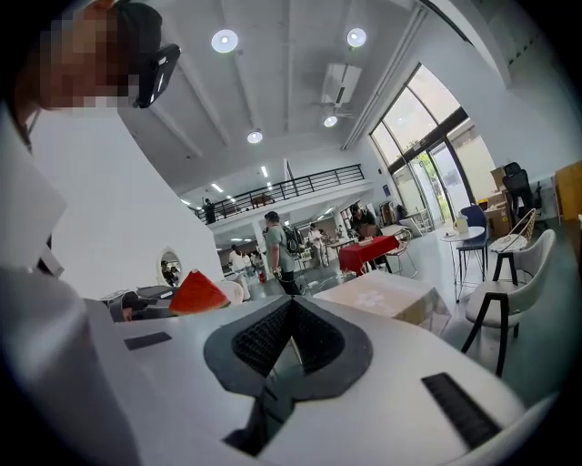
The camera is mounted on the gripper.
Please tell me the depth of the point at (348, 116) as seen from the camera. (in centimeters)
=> It's roughly 417.0cm from the lens.
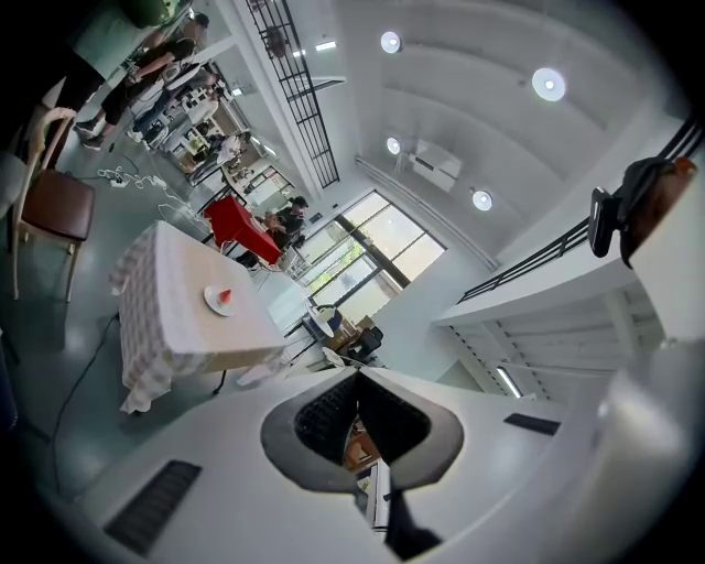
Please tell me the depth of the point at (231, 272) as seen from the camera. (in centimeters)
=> It's roughly 81.4cm from the lens.
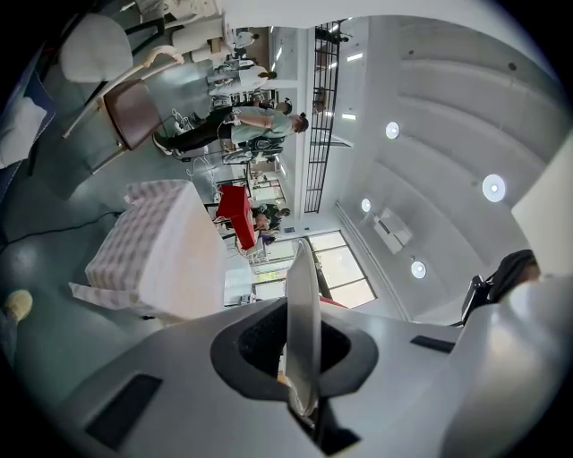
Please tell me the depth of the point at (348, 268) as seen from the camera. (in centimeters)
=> It's roughly 500.7cm from the lens.
